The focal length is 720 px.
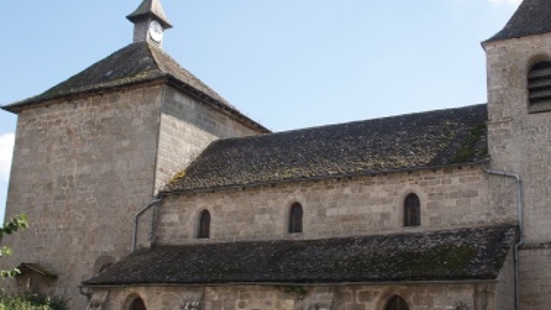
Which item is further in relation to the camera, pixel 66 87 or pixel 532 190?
pixel 66 87

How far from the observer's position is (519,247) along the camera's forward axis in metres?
18.8

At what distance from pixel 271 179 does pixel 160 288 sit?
4.89 meters

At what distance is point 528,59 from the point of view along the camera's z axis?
2049cm

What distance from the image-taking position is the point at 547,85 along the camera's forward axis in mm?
20124

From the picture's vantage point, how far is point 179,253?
23670 mm

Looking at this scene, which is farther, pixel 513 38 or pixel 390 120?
pixel 390 120

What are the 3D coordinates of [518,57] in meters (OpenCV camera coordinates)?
(7.14, -2.86, 20.66)

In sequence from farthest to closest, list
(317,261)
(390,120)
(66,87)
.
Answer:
(66,87) > (390,120) > (317,261)

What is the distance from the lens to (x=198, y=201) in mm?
24780

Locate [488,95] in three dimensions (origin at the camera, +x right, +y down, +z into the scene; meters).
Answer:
(6.32, -1.75, 20.83)

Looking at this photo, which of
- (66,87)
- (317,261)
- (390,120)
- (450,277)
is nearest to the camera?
(450,277)

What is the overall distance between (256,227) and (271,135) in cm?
496

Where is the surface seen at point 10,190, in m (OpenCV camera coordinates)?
(-10.37, 1.40, 28.85)

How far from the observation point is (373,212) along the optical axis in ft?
70.0

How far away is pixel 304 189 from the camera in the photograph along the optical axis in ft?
74.4

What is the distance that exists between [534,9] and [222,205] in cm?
1179

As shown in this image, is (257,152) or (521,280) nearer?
(521,280)

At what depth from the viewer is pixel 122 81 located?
27432 mm

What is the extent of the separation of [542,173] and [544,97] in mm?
2369

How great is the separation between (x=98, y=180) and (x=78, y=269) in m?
3.28

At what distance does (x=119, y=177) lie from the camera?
26.4 meters

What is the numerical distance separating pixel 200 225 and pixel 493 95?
35.0 feet
